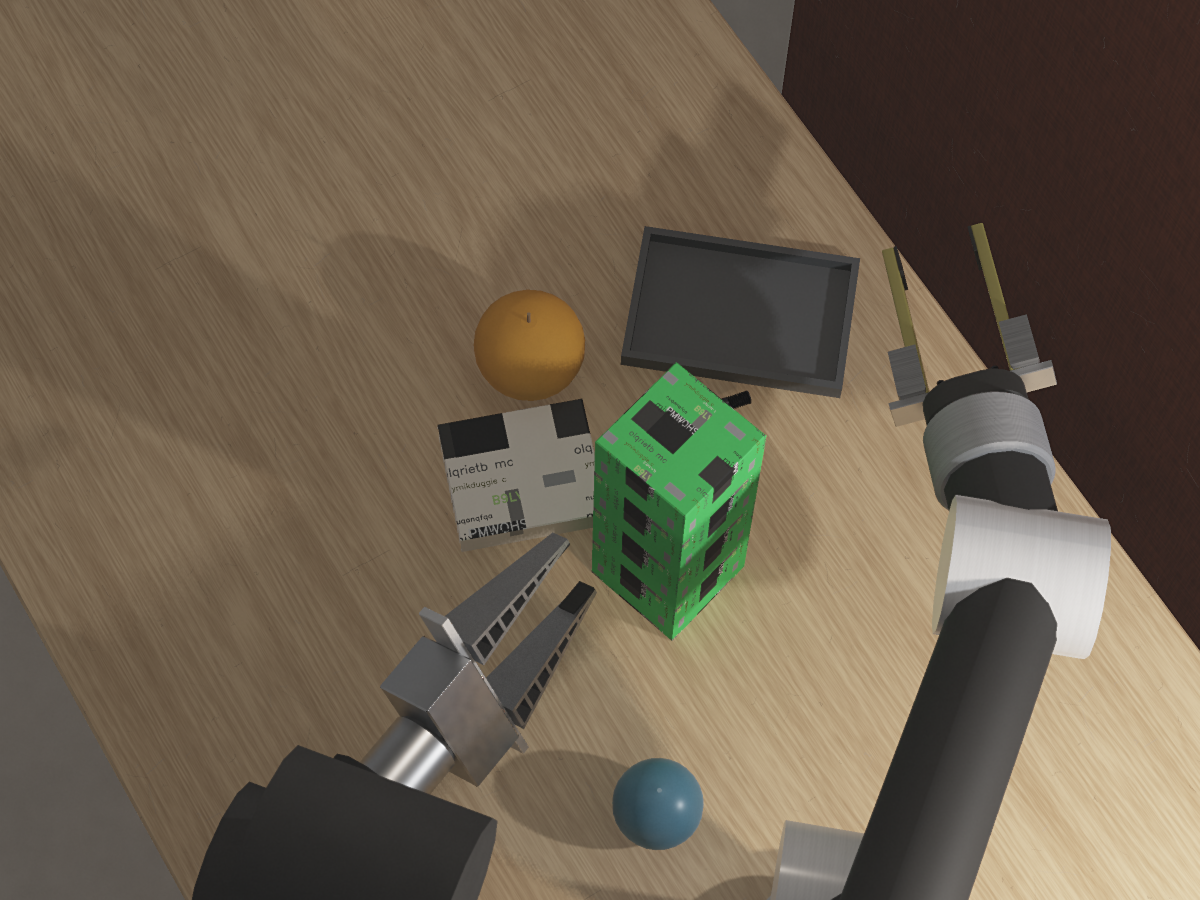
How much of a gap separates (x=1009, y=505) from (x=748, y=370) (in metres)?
0.281

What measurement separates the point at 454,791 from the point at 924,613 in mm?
328

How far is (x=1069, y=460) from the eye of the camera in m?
2.538

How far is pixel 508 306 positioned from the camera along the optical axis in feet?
5.471

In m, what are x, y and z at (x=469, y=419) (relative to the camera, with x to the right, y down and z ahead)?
(-0.087, -0.020, 1.682)

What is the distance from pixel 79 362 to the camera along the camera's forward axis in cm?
171.9

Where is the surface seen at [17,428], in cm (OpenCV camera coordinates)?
(-39.2, -1.4, 169.7)

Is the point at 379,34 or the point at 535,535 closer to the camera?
the point at 535,535

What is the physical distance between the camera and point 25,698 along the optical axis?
2.570 m

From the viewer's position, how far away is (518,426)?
168.0 cm

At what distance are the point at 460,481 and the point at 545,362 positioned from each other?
0.316 feet

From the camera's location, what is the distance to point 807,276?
1751mm

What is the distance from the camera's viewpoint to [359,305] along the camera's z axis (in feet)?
5.709

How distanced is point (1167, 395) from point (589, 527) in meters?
0.801

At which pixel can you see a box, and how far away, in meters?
(674, 500), 1.458 meters

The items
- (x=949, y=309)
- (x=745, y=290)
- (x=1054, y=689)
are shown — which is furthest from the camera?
(x=949, y=309)

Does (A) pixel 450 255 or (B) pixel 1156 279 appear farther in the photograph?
(B) pixel 1156 279

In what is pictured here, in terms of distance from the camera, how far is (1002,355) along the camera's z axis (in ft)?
8.397
